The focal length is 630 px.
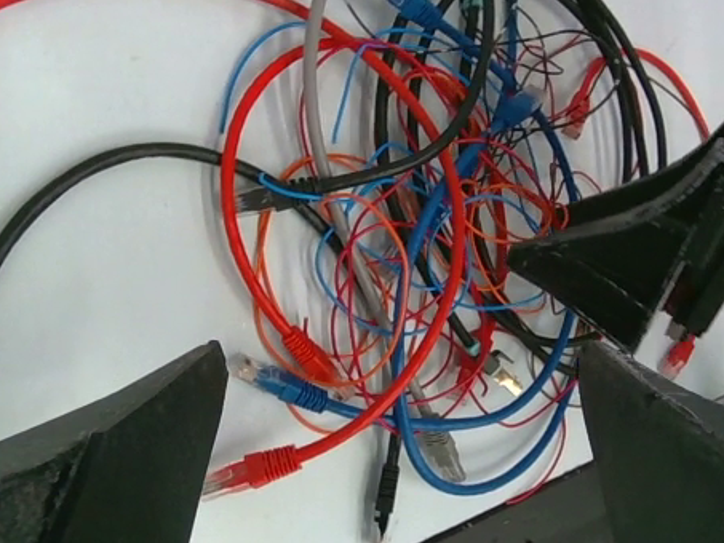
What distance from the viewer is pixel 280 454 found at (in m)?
0.26

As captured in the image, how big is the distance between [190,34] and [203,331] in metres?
0.13

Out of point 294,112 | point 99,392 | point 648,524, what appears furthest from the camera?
point 294,112

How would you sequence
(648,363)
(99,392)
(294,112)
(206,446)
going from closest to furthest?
(206,446) < (99,392) < (294,112) < (648,363)

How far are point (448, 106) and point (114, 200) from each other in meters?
0.18

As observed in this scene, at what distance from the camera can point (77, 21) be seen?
0.25 metres

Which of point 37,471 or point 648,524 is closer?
point 37,471

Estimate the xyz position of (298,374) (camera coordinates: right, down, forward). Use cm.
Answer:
(-2.9, 4.7, 28.6)

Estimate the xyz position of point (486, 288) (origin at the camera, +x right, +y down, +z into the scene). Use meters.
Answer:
(0.070, 0.010, 0.347)

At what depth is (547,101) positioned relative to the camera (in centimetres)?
39.7

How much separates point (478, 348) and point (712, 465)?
250 mm

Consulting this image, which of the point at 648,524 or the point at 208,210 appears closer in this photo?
the point at 648,524

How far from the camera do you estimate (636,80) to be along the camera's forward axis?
453 millimetres

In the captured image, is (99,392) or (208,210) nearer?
(99,392)

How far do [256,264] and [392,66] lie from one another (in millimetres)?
122

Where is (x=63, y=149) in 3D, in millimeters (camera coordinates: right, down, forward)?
(-111, -46, 242)

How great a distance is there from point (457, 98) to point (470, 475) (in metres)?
0.21

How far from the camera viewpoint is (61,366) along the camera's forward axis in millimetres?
239

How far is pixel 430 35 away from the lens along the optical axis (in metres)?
0.33

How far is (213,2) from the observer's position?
276mm

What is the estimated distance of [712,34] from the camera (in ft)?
1.74

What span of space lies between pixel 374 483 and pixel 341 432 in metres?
0.07

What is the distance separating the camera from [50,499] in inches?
3.12
